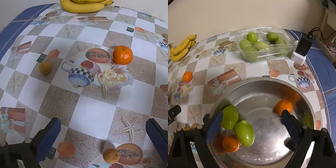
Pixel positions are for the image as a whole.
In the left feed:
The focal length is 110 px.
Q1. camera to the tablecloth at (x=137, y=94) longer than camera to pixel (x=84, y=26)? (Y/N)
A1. N.

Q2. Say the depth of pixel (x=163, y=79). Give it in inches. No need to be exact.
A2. 7 inches.

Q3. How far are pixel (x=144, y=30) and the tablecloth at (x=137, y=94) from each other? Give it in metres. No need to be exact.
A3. 0.21 metres.

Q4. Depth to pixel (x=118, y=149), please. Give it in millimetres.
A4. 140 millimetres.

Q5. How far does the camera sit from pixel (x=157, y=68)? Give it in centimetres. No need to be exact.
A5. 19 centimetres.

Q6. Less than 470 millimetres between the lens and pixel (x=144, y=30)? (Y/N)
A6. Y.

